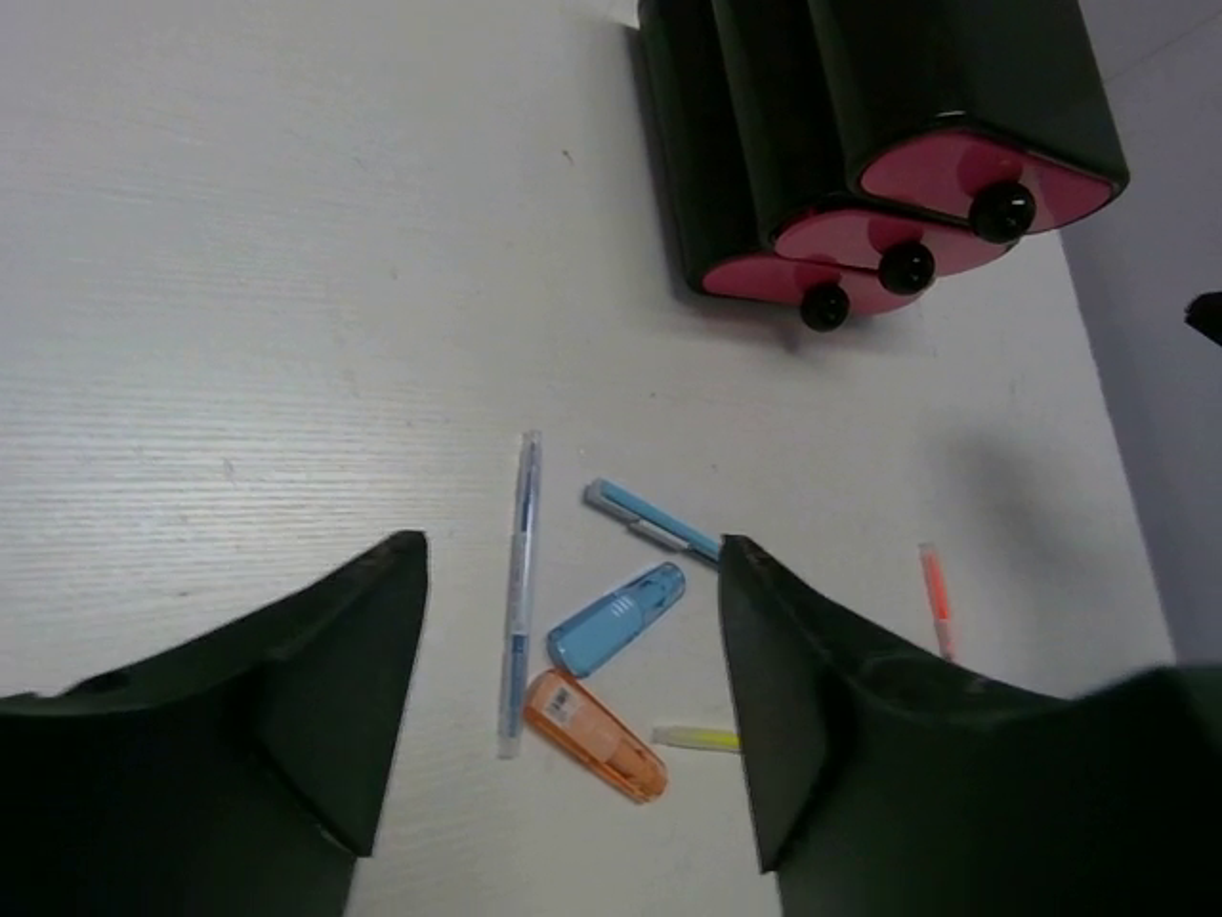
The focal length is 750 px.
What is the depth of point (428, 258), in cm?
37.3
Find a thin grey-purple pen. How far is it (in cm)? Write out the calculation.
Pixel: (518, 593)
Endpoints: (508, 758), (532, 432)
Size in the image = sqrt((532 - 508)^2 + (758 - 432)^2) = 327 px
Real size: about 15.5 cm
Depth = focal length * real size / size in the image = 750 * 15.5 / 327 = 35.6 cm
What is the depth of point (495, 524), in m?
0.36
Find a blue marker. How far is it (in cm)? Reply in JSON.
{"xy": [615, 621], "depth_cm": 36.8}
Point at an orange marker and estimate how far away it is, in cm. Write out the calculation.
Pixel: (598, 736)
Endpoints: (580, 763), (613, 714)
Size in the image = sqrt((613 - 580)^2 + (763 - 714)^2) = 59 px
Real size: about 2.7 cm
Depth = focal length * real size / size in the image = 750 * 2.7 / 59 = 34.3 cm
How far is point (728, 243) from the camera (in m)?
0.41
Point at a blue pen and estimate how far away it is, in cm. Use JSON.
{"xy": [650, 520], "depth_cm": 39.1}
